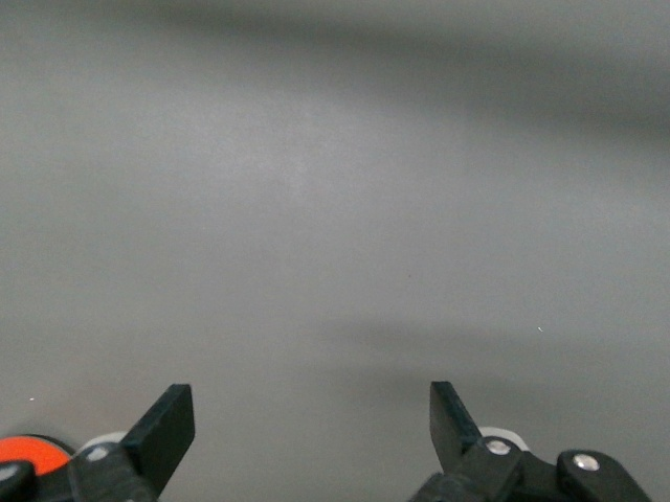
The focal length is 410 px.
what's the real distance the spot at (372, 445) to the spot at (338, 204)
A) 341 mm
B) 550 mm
A
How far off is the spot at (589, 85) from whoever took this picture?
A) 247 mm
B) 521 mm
B
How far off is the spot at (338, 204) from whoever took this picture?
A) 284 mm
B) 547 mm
B
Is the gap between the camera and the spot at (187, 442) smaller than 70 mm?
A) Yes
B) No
B
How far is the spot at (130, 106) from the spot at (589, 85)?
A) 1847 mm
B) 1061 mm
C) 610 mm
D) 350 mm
C
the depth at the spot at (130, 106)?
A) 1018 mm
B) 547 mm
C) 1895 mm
B
